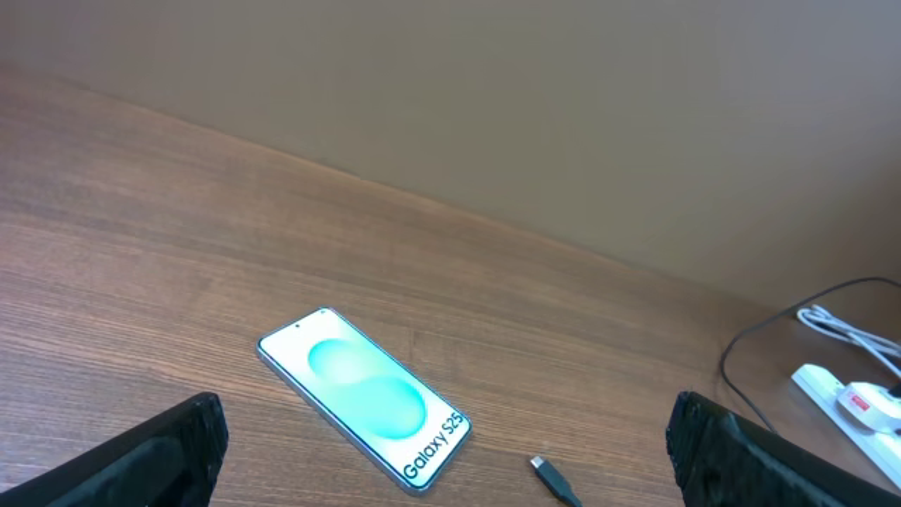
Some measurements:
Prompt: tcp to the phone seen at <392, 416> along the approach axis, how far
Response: about 15.3 centimeters

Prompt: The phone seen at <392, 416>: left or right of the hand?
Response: left

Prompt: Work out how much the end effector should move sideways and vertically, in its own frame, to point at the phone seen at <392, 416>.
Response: left by 3.9 centimeters / down by 15.6 centimeters

